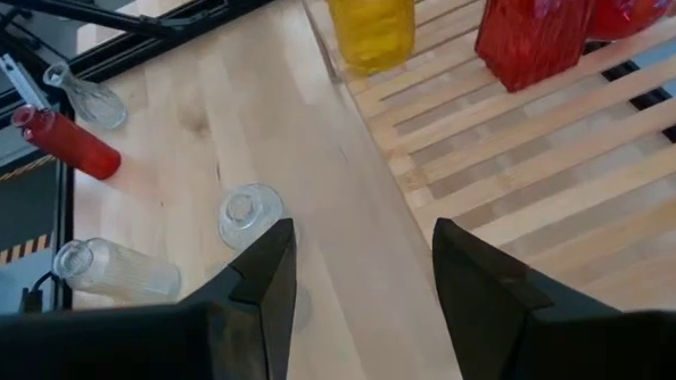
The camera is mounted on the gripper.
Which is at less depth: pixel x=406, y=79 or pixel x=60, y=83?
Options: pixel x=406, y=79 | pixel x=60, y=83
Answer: pixel x=406, y=79
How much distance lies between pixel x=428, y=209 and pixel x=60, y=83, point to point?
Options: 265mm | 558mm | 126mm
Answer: 558mm
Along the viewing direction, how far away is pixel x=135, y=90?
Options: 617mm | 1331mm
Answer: 617mm
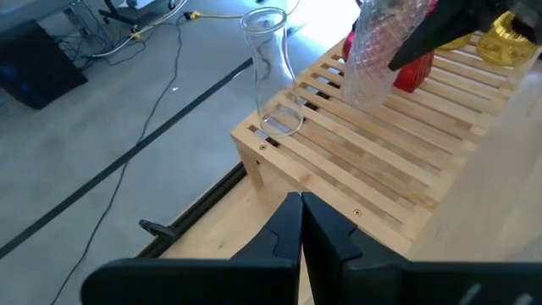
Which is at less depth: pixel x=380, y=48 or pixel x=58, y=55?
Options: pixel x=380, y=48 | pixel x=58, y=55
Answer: pixel x=380, y=48
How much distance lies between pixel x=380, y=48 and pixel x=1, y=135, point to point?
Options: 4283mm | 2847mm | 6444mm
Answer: 2847mm
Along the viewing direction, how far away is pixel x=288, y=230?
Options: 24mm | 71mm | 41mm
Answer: 71mm
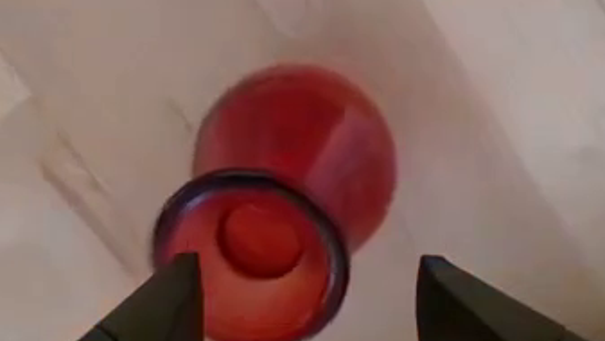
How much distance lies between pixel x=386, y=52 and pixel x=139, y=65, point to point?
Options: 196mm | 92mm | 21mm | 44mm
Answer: 92mm
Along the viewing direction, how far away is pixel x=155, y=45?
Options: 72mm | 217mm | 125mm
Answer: 217mm
